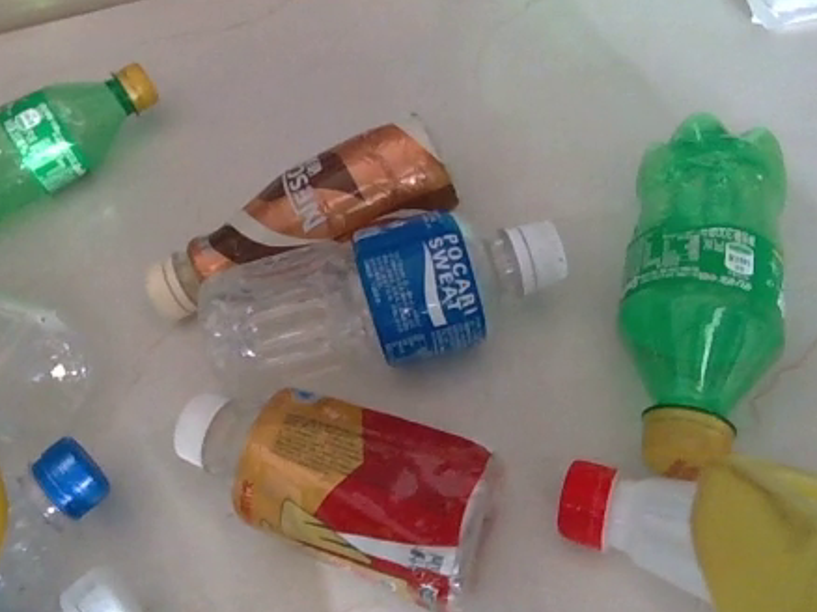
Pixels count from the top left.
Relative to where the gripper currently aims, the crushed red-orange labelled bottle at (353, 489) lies 0 inches right and 5 inches down.
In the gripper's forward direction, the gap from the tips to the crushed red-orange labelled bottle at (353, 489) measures 5 inches.
